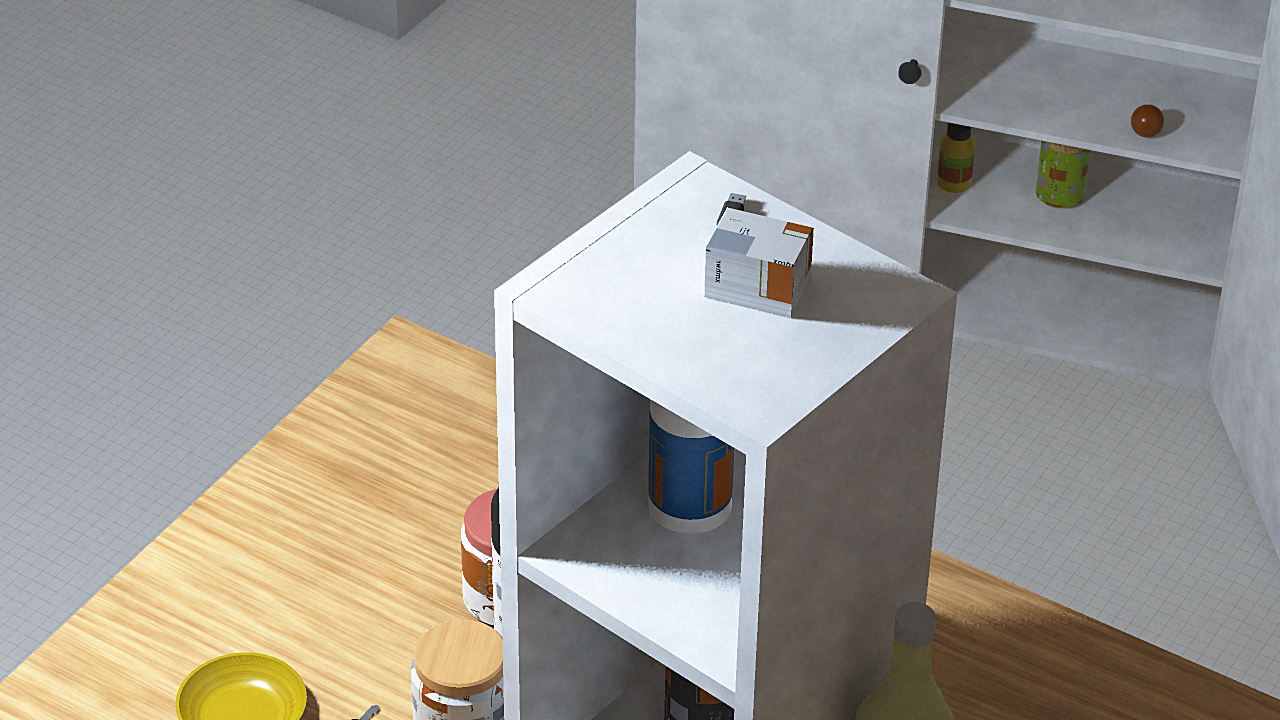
Estimate how far the jar near 458,673 lies from the box near 758,262 in the physical scene.
52 cm.
I need to know: is point 897,18 nearer the camera than the box near 758,262 is?
No.
What distance separates point 1115,428 from the camera?
398 cm.
i need the depth for point 558,543
246 cm.
